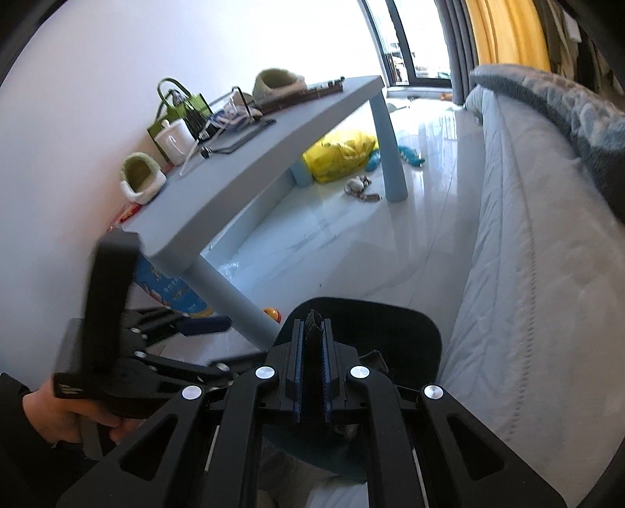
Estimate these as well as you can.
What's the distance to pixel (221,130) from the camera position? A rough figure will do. Close to 47 cm.
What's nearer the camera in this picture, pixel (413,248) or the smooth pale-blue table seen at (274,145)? The smooth pale-blue table seen at (274,145), it seems.
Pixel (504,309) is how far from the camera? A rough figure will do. The camera is 13 cm from pixel (504,309).
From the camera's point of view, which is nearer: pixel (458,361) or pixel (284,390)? Pixel (284,390) sits closer.
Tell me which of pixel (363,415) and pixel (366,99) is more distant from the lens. I'd go with pixel (366,99).
